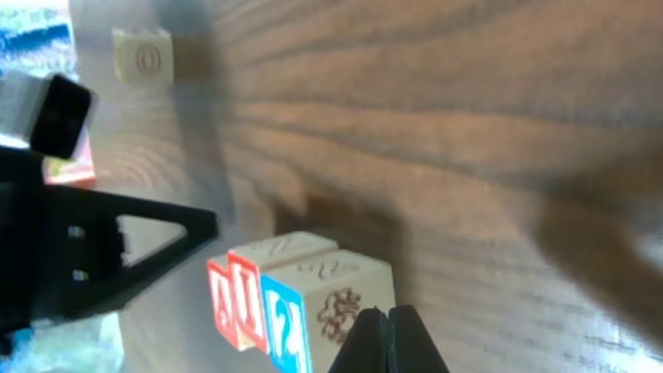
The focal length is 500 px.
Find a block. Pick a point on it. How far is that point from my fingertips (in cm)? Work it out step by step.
Where the fingertips would meet: pixel (379, 344), depth ~ 9.5 cm
Block: pixel (335, 284), depth ~ 13.6 cm
Forward = object depth - fingertip depth = 13.6 - 9.5 = 4.1 cm
Right of the fingertips ~ -1.2 cm
Down from the fingertips ~ -0.1 cm
Total distance = sqrt(forward**2 + right**2 + down**2) = sqrt(4.1**2 + (-1.2)**2 + (-0.1)**2) = 4.3 cm
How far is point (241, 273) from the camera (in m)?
0.168
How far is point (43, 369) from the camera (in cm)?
103.0
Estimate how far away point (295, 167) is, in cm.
19.2
